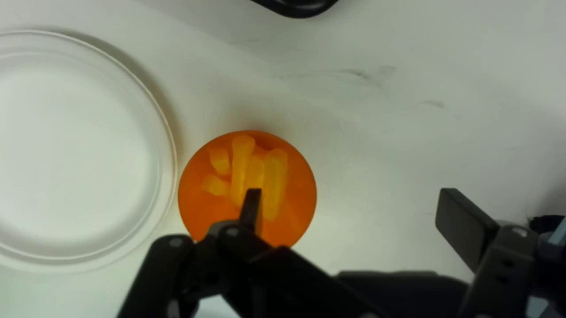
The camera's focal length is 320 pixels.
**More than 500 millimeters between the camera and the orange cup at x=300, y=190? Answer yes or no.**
No.

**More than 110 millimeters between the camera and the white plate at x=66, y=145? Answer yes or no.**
Yes.

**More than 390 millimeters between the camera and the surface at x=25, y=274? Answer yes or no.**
No.

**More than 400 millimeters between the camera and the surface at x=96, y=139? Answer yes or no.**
No.

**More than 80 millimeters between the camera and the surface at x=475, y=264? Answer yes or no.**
Yes.

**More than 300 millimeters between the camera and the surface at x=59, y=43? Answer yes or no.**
No.

